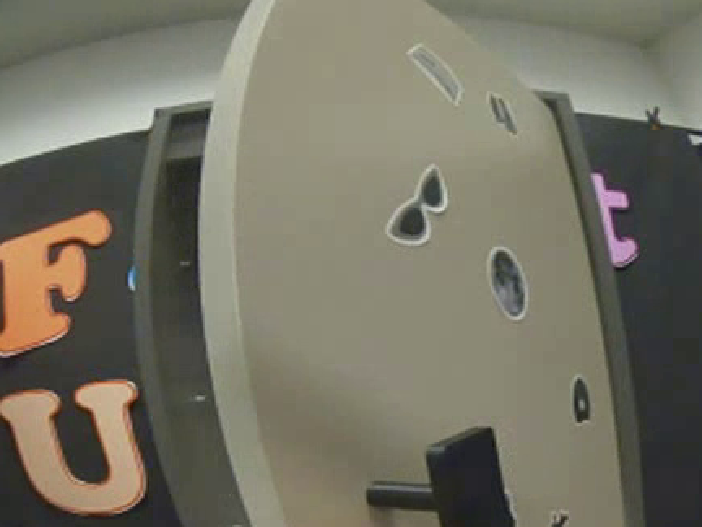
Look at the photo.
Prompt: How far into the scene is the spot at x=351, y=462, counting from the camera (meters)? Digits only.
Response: 0.122

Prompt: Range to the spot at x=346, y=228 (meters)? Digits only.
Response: 0.150

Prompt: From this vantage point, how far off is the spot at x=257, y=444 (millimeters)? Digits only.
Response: 106

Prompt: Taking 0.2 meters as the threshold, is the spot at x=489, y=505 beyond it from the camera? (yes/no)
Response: No

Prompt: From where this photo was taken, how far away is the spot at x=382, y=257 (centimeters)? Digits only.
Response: 15.7

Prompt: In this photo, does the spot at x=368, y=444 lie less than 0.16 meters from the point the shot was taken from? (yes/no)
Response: Yes

